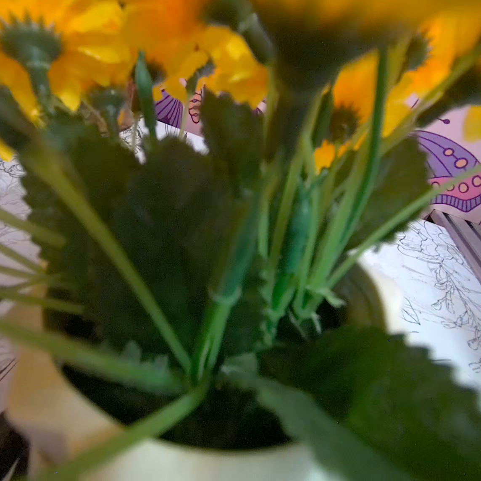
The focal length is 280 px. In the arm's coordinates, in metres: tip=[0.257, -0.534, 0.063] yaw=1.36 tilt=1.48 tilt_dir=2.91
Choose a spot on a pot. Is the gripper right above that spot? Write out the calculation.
Pot: at (58, 420)
Going straight down, the gripper lands at: (185, 450)
Offset right in the image ≈ -0.035 m
Offset up in the image ≈ -0.026 m (as if seen from straight overhead; perspective puts the point's pixel above the landing spot)
Image right, in the arm's axes = (cos(yaw), sin(yaw)) = (cos(1.36), sin(1.36)) = (0.209, 0.978)
Image up, in the arm's axes = (-sin(yaw), cos(yaw)) = (-0.978, 0.209)
Move = offset right * image right + offset up * image up = -0.035 * (0.209, 0.978) + (-0.026) * (-0.978, 0.209) = (0.018, -0.040) m
New position = tip + move = (0.257, -0.534) + (0.018, -0.040) = (0.275, -0.574) m
Length of the move = sqrt(0.018^2 + (-0.040)^2) = 0.044 m
Lined up (within 0.02 m)? 0.044 >= 0.02, so no
